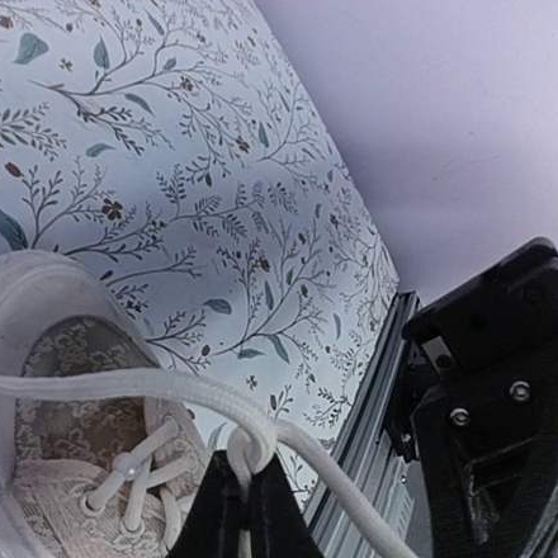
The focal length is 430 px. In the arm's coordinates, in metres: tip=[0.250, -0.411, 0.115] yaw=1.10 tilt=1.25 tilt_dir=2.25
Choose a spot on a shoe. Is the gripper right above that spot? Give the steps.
Shoe: pixel (97, 478)
Where the gripper would land: (113, 470)
Offset right in the image ≈ -0.004 m
Offset up in the image ≈ -0.003 m
Image right, in the arm's axes = (cos(yaw), sin(yaw)) = (cos(1.10), sin(1.10)) = (0.454, 0.891)
Image up, in the arm's axes = (-sin(yaw), cos(yaw)) = (-0.891, 0.454)
Move = offset right · image right + offset up · image up = -0.004 · (0.454, 0.891) + (-0.003) · (-0.891, 0.454) = (0.001, -0.005) m
Target = tip + move = (0.250, -0.411) + (0.001, -0.005) = (0.251, -0.416) m
Length of the move = √(0.001² + (-0.005)²) = 0.005 m
Lined up (within 0.02 m)? 0.005 < 0.02, so yes
